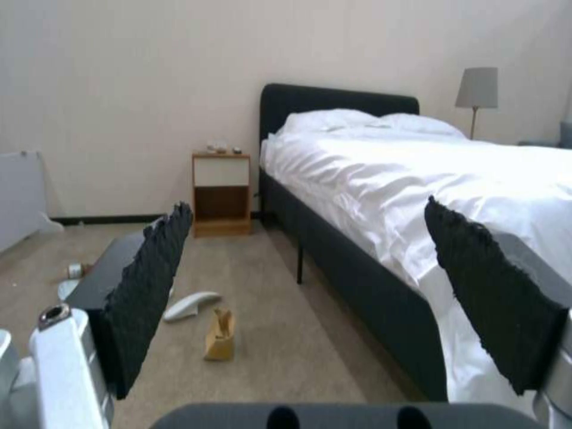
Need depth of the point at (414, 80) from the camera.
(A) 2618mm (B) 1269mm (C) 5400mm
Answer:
(A) 2618mm
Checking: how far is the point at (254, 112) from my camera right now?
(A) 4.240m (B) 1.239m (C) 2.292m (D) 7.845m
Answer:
(C) 2.292m
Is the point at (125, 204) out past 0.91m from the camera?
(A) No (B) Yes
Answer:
(B) Yes
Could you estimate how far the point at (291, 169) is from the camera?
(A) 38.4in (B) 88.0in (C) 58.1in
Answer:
(C) 58.1in
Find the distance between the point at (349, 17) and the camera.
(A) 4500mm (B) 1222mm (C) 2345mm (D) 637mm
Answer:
(C) 2345mm
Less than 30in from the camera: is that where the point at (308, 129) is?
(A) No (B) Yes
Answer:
(A) No
